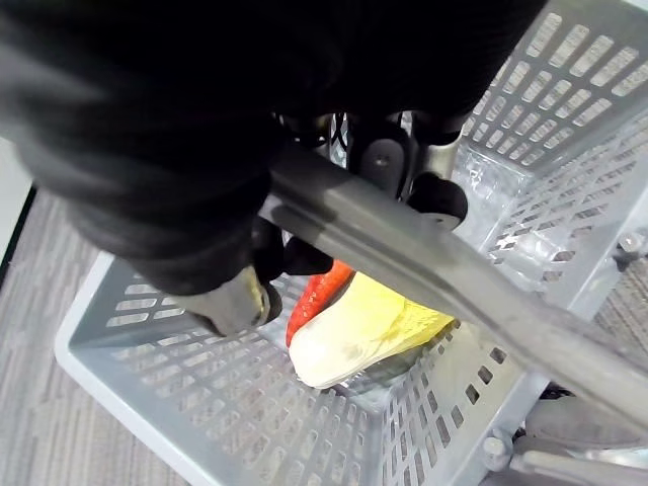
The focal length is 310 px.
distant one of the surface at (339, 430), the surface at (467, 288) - the surface at (339, 430)
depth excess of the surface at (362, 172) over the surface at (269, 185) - 1 inch
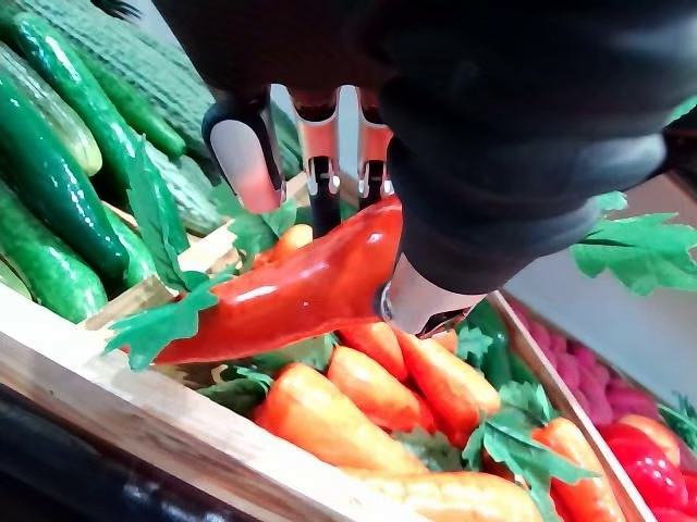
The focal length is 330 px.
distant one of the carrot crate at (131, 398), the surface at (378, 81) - the carrot crate at (131, 398)
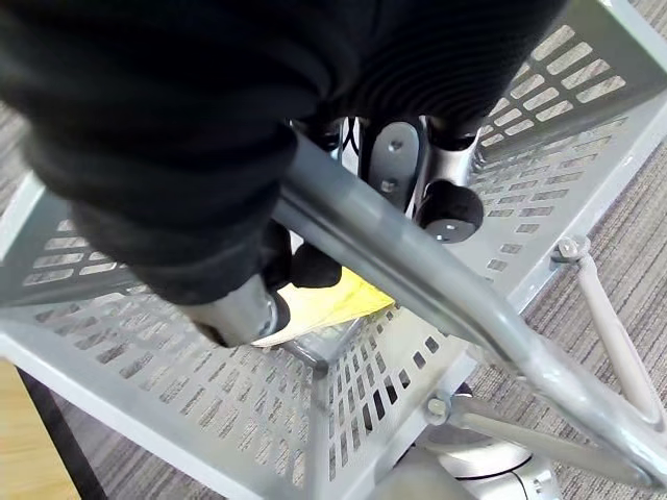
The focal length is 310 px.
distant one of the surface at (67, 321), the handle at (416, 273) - the surface at (67, 321)
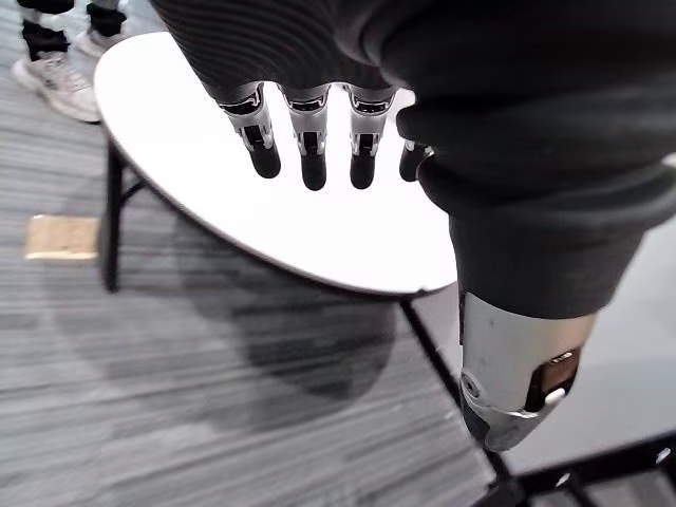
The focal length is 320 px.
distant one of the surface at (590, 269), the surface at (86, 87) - the surface at (86, 87)
